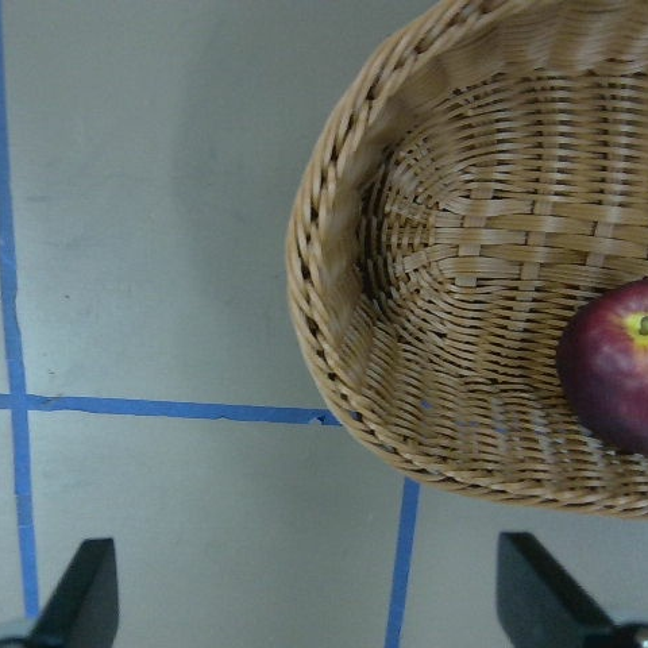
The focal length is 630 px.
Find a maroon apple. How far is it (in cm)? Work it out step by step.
Pixel: (621, 351)
Edge pixels: (620, 288), (620, 447)
Size in pixels = 447 - 288 = 159 px
Actual size: about 7.6 cm
Distance = focal length * actual size / size in pixels = 630 * 7.6 / 159 = 30.1 cm
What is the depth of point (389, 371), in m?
0.324
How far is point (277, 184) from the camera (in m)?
0.333
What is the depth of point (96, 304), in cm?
35.4
